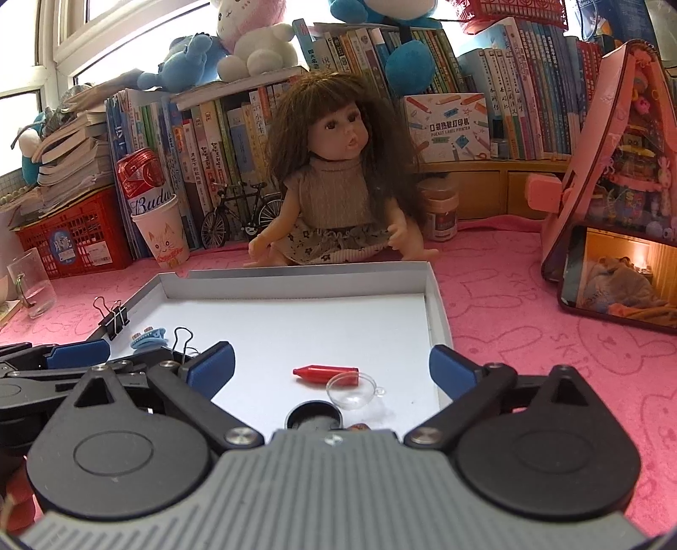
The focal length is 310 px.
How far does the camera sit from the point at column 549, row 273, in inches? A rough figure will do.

Maybe 10 inches.

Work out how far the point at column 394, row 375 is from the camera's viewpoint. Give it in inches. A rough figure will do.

The point at column 394, row 375 sits about 8 inches away.

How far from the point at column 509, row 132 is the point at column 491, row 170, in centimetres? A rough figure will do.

Around 7 centimetres, point to point.

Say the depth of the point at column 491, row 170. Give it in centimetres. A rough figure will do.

Close to 39 centimetres.

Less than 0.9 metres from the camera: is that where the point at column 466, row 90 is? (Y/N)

Y

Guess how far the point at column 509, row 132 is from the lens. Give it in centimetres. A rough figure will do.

Close to 37 centimetres.

